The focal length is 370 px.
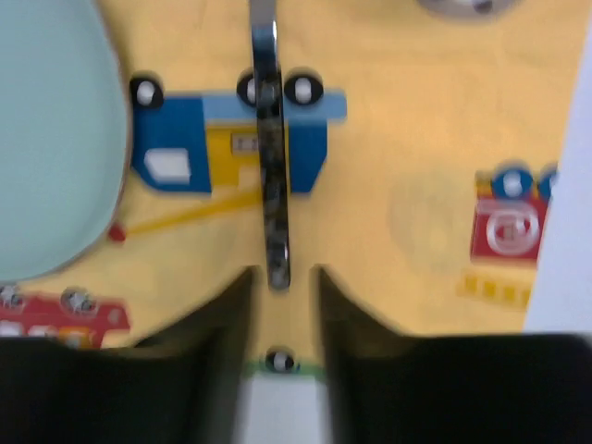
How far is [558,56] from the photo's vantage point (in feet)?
0.514

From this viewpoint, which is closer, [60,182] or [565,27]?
[565,27]

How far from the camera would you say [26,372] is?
0.032 m

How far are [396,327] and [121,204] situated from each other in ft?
0.550

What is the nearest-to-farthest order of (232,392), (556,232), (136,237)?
(232,392) < (556,232) < (136,237)

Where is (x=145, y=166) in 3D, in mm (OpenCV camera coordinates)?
(-80, -30, 191)

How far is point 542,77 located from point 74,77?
21.5 cm

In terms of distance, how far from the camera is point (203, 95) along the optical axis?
177 mm

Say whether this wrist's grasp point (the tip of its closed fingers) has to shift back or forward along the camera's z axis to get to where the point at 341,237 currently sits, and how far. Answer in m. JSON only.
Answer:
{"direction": "forward", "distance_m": 0.043}

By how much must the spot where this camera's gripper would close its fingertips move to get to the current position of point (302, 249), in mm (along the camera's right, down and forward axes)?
(8, -6, 48)

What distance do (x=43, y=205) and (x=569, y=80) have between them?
0.266 meters

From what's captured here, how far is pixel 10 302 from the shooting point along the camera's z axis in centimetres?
23.0

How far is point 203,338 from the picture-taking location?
0.077 m

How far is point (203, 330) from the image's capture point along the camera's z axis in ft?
0.269

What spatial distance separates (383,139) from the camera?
175 mm

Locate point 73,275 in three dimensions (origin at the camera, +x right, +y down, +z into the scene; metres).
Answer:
(-0.135, 0.030, 0.218)

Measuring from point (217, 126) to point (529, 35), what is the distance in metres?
0.145

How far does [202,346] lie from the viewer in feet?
0.230

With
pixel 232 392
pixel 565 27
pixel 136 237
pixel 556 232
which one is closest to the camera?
pixel 232 392

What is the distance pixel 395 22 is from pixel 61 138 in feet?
0.561

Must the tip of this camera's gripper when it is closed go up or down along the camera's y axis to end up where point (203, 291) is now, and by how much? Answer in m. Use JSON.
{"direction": "down", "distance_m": 0.020}

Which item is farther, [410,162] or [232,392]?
[410,162]

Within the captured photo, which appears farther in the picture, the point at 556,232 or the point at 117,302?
the point at 117,302

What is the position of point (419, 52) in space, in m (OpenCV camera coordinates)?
(0.054, -0.077, 0.162)

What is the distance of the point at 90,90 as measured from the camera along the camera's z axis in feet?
0.562

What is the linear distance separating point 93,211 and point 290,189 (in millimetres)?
102

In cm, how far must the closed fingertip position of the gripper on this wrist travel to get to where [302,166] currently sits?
6.0
